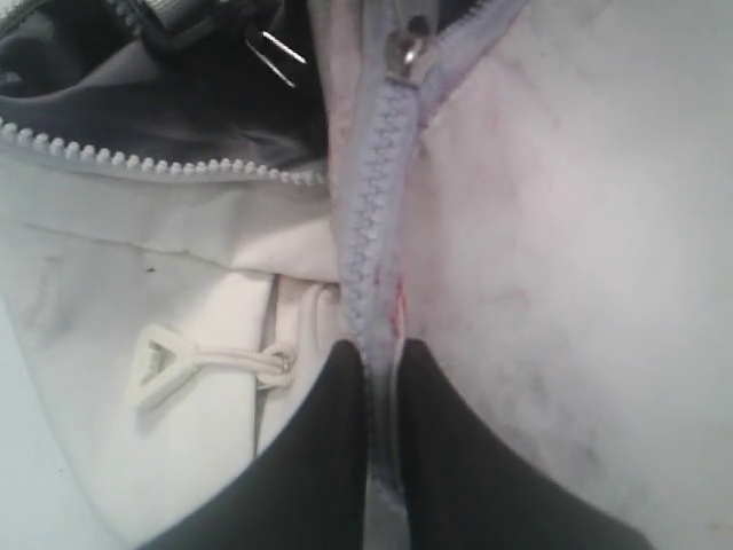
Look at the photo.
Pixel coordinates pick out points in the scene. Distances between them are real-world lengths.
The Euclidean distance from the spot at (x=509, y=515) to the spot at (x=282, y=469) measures 2.9 cm.
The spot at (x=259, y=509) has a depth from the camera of 6.5 cm.
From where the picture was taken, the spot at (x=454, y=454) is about 7.6 cm away.
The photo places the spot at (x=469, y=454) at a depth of 7.6 cm.
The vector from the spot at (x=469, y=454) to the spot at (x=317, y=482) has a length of 2.0 cm.
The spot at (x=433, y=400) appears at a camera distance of 9.1 cm.
